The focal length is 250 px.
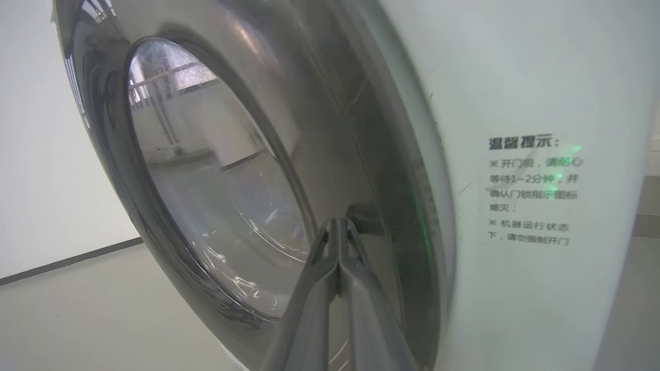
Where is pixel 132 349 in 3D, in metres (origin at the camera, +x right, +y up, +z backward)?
(-0.570, -0.467, -0.698)

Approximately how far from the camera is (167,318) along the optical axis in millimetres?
774

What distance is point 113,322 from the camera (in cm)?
80.5

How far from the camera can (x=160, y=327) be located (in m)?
0.75

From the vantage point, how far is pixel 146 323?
2.581ft

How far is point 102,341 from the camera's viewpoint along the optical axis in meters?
0.73

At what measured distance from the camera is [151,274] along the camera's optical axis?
99.8cm

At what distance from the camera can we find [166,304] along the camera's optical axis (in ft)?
2.72

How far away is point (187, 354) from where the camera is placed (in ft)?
2.10
